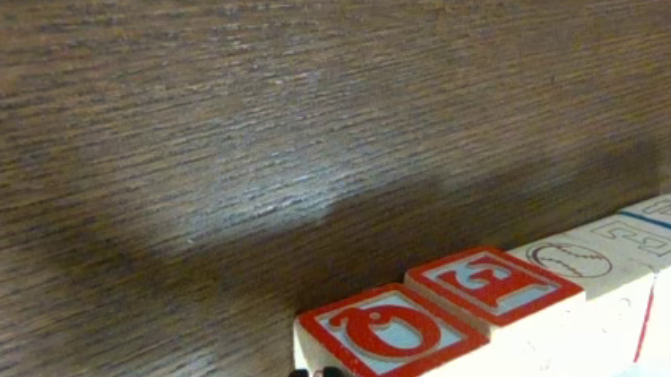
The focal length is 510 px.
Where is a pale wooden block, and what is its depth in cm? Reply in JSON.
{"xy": [600, 333], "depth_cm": 12.2}
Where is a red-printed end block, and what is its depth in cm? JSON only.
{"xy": [390, 336], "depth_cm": 10.1}
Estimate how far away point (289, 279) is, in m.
0.107
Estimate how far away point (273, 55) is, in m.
0.091
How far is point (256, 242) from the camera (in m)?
0.100
